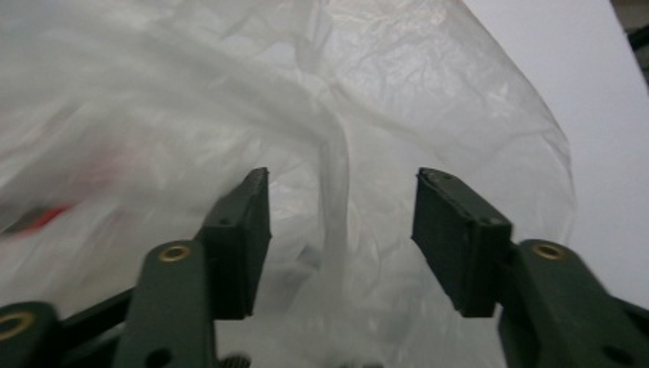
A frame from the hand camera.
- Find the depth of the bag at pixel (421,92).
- 19.2 centimetres
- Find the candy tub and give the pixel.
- no candy tub in view
